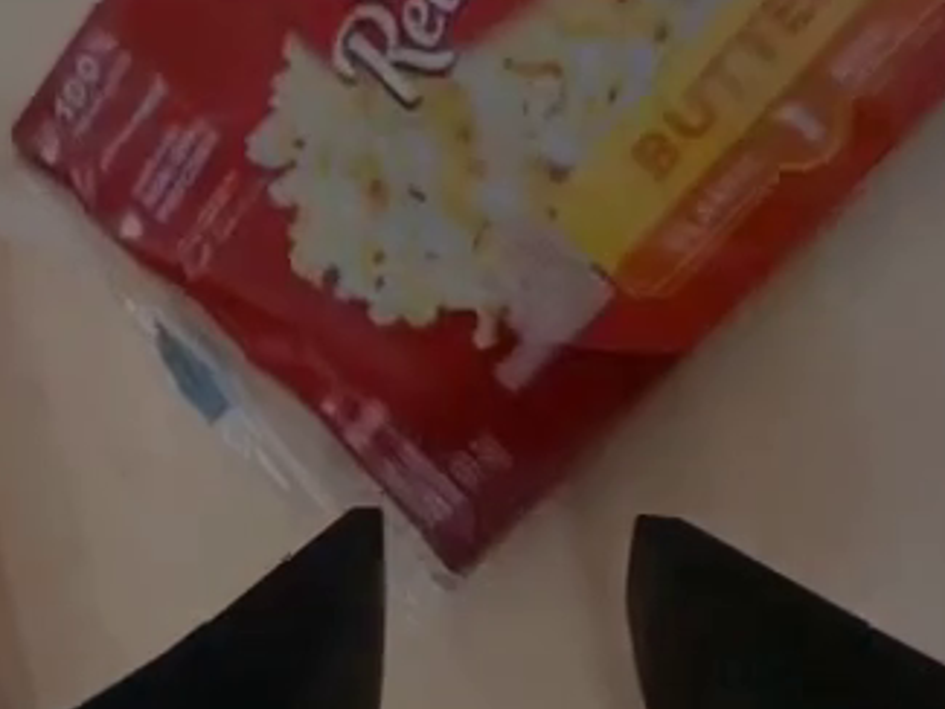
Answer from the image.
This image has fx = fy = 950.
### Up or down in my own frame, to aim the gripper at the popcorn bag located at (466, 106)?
You'd move up.

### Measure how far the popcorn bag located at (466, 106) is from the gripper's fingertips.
I estimate 62 millimetres.

